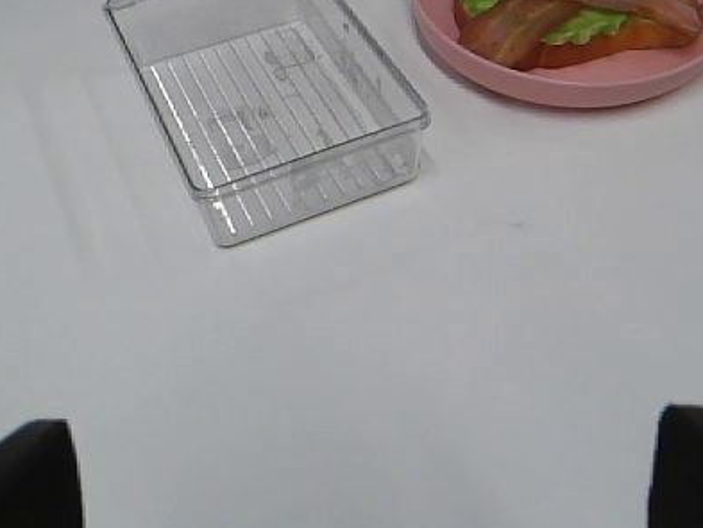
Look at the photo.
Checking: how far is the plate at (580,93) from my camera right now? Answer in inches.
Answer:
Estimated at 20.0 in.
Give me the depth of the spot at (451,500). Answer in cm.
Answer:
Roughly 37.3 cm.
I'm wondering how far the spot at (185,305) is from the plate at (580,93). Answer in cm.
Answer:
Close to 25.4 cm.
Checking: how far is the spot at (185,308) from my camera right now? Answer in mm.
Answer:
I'd say 445 mm.
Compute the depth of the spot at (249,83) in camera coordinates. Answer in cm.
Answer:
That's 55.8 cm.
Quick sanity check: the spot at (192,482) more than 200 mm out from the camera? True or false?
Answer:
true
